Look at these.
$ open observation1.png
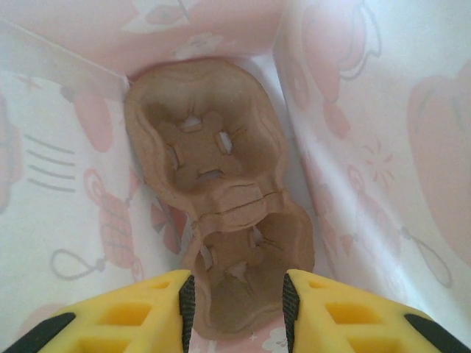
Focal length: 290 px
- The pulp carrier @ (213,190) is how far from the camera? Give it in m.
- It's roughly 0.192 m from the lens.
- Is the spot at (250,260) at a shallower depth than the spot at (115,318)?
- No
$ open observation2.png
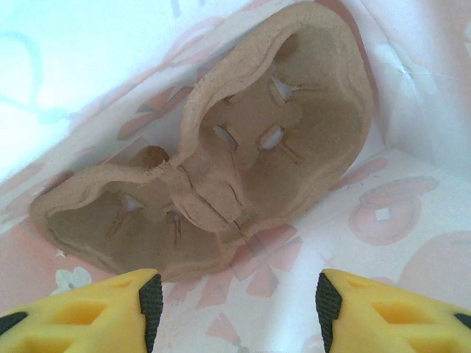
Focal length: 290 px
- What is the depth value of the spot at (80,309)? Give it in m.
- 0.070 m from the camera.
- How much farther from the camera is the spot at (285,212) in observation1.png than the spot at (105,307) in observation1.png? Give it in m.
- 0.146 m farther.
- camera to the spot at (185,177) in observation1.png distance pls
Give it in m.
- I'd say 0.225 m.
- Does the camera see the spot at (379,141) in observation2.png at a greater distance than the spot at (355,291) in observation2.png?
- Yes
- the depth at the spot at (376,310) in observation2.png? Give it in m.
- Maybe 0.068 m.
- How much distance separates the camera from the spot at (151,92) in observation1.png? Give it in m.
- I'd estimate 0.194 m.
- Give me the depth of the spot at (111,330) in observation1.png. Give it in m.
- About 0.057 m.
